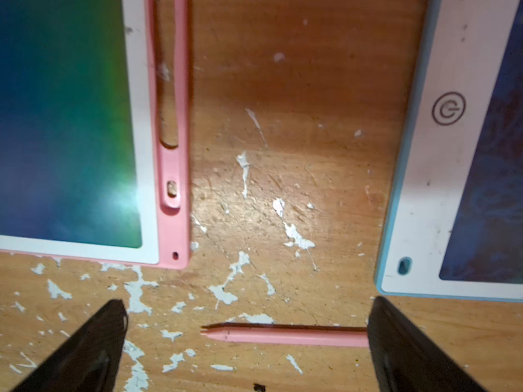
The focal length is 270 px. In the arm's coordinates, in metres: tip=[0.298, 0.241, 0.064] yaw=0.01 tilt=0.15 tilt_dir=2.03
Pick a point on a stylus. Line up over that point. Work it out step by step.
Stylus: pixel (288, 335)
Going straight down, the gripper lands at: (257, 228)
Offset right in the image ≈ 0.019 m
Offset up in the image ≈ -0.066 m
Image right, in the arm's axes = (cos(yaw), sin(yaw)) = (cos(0.01), sin(0.01)) = (1.000, 0.010)
Image up, in the arm's axes = (-sin(yaw), cos(yaw)) = (-0.010, 1.000)
Move = offset right × image right + offset up × image up = 0.019 × (1.000, 0.010) + (-0.066) × (-0.010, 1.000) = (0.020, -0.066) m
Target = tip + move = (0.298, 0.241) + (0.020, -0.066) = (0.318, 0.175) m
Distance to move = √(0.020² + (-0.066)²) = 0.069 m
Lined up to begin with (within 0.02 m)? 0.069 ≥ 0.02, so no
